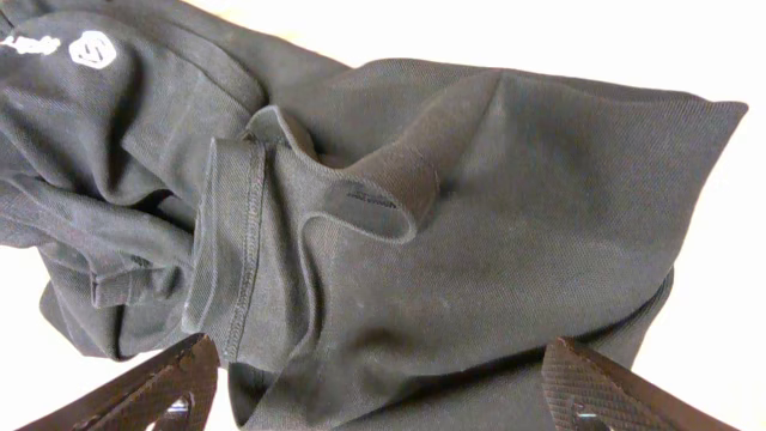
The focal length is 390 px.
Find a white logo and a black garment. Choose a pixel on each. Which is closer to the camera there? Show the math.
White logo: at (91, 49), depth ≈ 17.9 cm
Black garment: at (391, 217), depth ≈ 14.7 cm
Depths: 14.7 < 17.9
Closer: black garment
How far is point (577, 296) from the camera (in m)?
0.15
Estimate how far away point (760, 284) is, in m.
0.15
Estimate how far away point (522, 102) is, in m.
0.15
